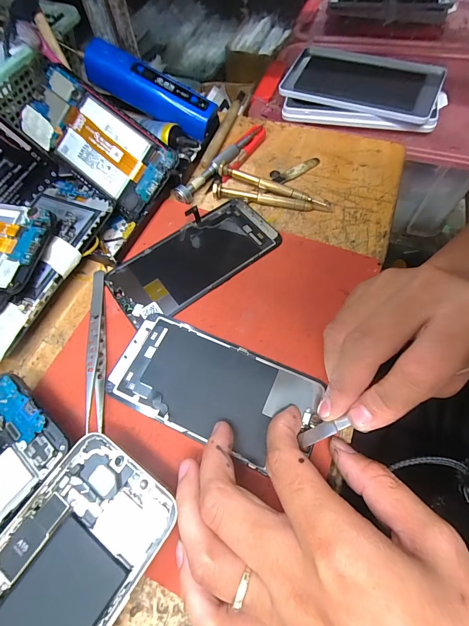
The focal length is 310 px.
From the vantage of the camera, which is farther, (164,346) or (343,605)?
(164,346)

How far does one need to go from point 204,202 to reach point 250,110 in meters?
0.200

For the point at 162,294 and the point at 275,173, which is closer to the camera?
the point at 162,294

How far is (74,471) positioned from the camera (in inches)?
6.71

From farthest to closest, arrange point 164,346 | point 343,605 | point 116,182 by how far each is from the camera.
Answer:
1. point 116,182
2. point 164,346
3. point 343,605

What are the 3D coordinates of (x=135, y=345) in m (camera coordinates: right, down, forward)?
(-0.072, 0.023, 0.223)

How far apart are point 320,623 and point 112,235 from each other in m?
0.282

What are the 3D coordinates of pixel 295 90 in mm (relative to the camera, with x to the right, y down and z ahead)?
(74, -272, 377)

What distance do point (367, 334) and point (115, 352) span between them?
16.9 centimetres

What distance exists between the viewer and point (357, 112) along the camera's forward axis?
35.9 centimetres

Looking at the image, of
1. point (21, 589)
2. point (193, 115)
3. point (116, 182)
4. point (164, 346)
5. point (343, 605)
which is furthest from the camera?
point (193, 115)

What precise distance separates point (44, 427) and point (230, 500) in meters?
0.116

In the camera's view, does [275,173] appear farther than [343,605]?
Yes

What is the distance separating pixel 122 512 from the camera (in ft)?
0.529

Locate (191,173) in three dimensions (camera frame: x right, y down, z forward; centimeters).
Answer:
(-4.2, -13.8, 30.5)

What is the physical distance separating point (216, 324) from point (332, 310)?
0.286 ft

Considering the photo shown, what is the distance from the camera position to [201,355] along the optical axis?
0.718 feet

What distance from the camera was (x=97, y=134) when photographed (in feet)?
0.888

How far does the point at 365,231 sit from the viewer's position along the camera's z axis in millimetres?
270

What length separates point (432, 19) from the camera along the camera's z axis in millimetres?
433

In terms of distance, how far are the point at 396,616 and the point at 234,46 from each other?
2.480 feet

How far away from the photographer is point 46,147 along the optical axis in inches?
11.18

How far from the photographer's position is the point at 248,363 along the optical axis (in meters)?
0.215
